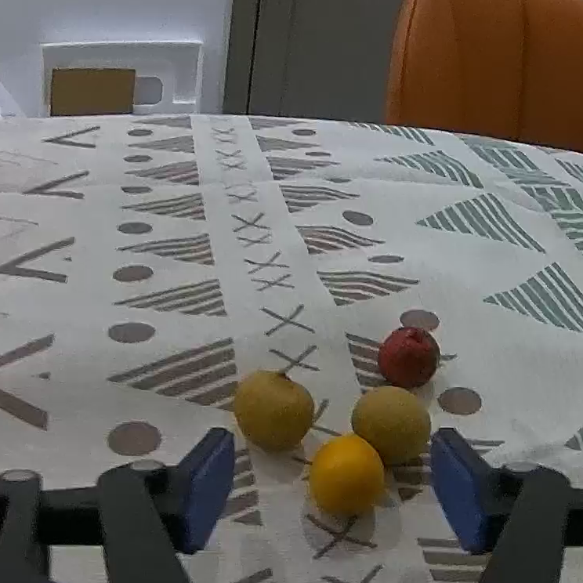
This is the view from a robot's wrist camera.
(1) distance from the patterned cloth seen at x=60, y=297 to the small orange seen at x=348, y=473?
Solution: About 15.0cm.
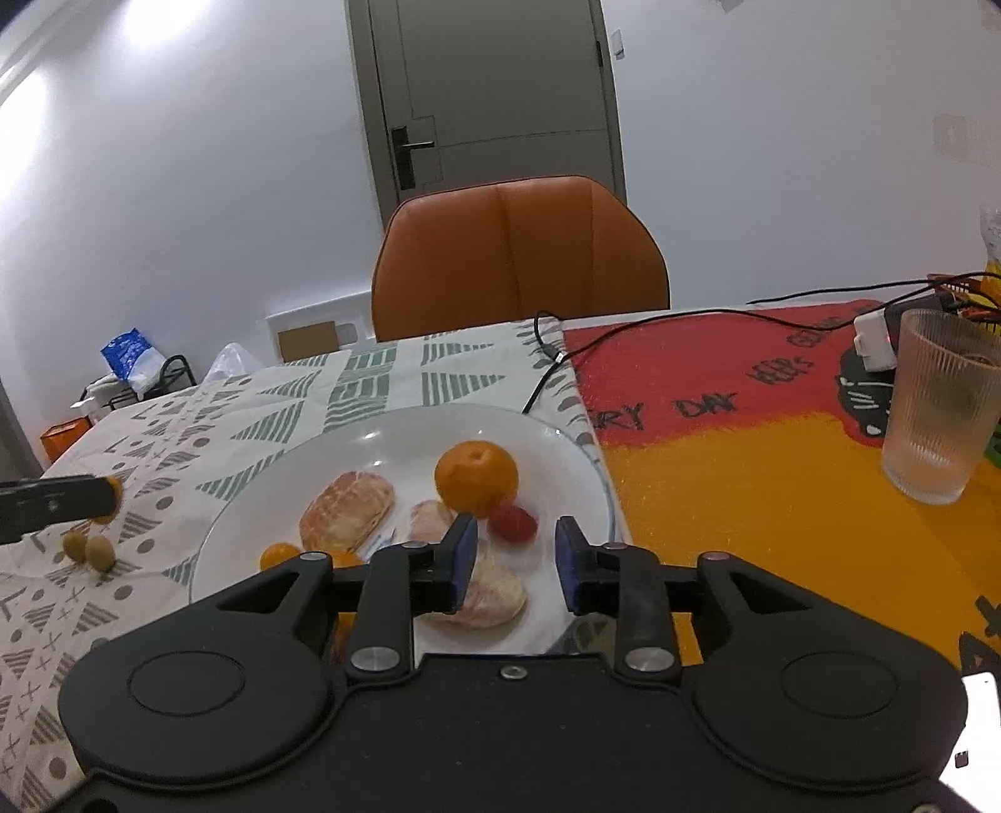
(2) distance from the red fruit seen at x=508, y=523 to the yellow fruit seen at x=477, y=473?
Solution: About 3.1cm.
